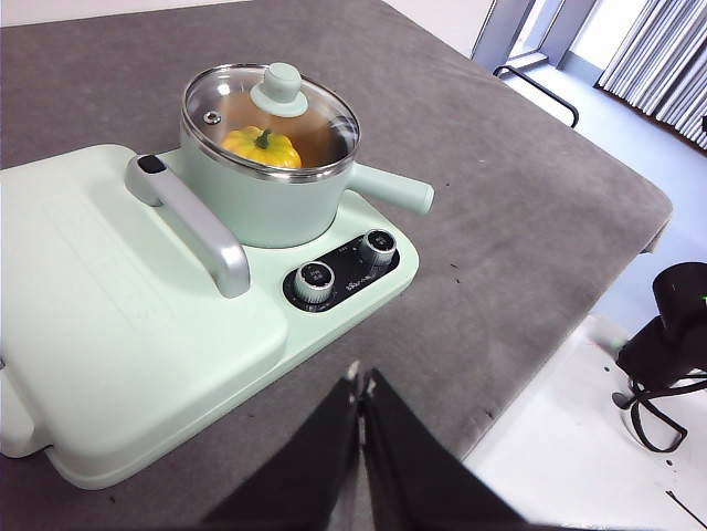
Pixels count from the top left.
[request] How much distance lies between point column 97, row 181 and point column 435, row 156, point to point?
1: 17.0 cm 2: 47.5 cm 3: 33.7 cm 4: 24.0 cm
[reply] 2
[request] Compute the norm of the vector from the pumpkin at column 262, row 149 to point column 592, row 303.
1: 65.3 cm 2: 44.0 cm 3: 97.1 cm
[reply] 2
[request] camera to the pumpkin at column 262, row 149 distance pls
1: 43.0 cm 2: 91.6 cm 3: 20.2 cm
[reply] 1
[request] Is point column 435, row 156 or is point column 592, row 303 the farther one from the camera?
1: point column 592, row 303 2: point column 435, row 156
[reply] 2
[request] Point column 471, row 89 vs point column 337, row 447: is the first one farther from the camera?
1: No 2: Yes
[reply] 2
